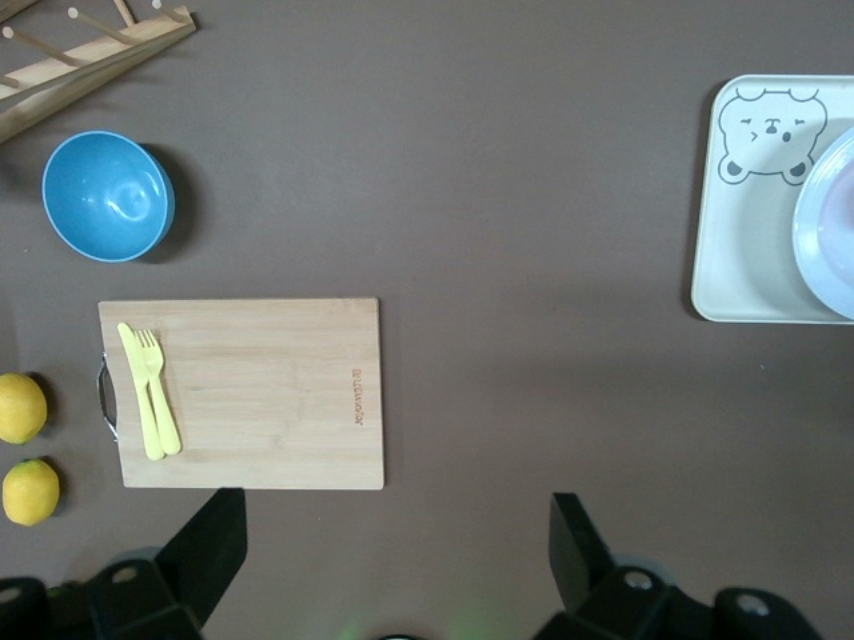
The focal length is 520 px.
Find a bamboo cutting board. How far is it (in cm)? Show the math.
Location: (248, 395)
Endpoints: (114, 396), (380, 393)
Size in pixels = √((380 − 114)² + (396 − 393)²) = 266 px
Real size ≈ 32.8 cm
Depth = focal length × real size / size in pixels = 520 × 32.8 / 266 = 64.1 cm
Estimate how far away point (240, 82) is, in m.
0.566
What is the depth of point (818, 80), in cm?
54.9
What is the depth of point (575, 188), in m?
0.579
